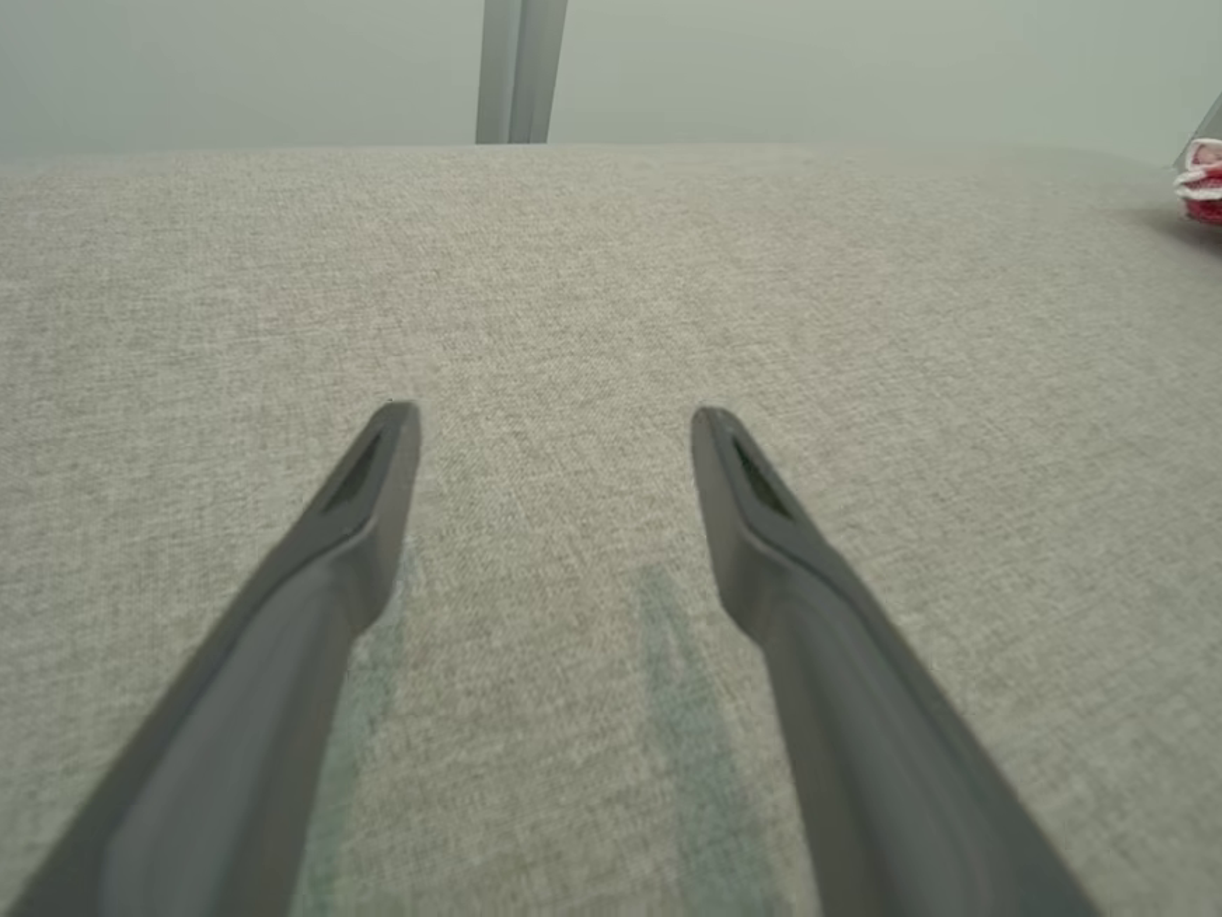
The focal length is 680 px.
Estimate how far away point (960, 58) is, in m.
0.75
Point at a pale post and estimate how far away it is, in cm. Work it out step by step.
Position in the image: (529, 21)
Edge pixels: (484, 22), (564, 28)
Size in pixels = √((564 - 484)² + (28 - 22)²) = 80 px
True size ≈ 7.0 cm
Distance = focal length × true size / size in pixels = 680 × 7.0 / 80 = 59.5 cm
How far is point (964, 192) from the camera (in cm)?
32.3
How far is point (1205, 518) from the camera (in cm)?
15.6
